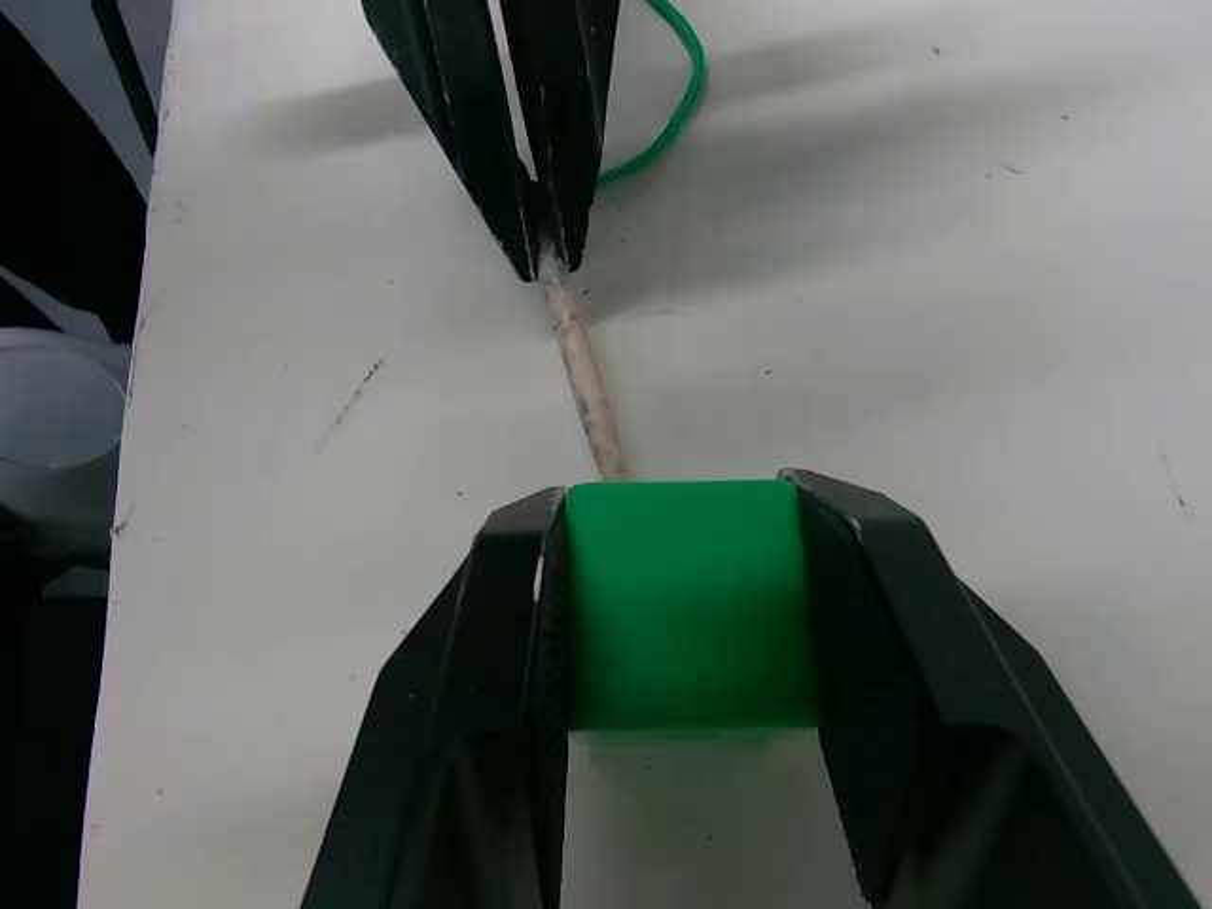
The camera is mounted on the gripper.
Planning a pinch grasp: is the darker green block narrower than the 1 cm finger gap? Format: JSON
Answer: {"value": false}
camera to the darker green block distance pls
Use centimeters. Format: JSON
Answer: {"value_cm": 8.3}
